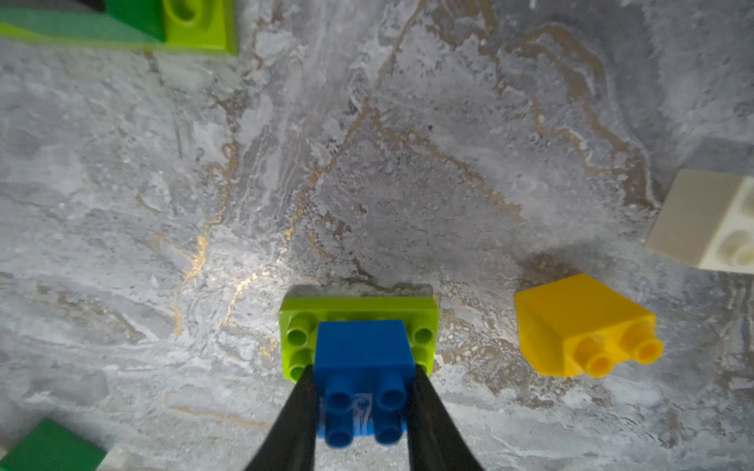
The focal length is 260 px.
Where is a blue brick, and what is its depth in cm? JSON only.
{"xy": [362, 350], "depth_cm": 8.6}
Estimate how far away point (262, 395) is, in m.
0.12
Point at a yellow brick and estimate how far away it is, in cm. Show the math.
Location: (572, 326)
Edges: (572, 276), (600, 377)
Apparent span = sqrt((600 - 572)**2 + (377 - 276)**2) = 105 px
Physical span ~ 3.8 cm
Depth = focal length * physical span / apparent span = 260 * 3.8 / 105 = 9.4 cm
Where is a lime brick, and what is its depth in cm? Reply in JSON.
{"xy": [354, 307], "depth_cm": 10.5}
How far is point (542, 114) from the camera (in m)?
0.10
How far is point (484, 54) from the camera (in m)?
0.09
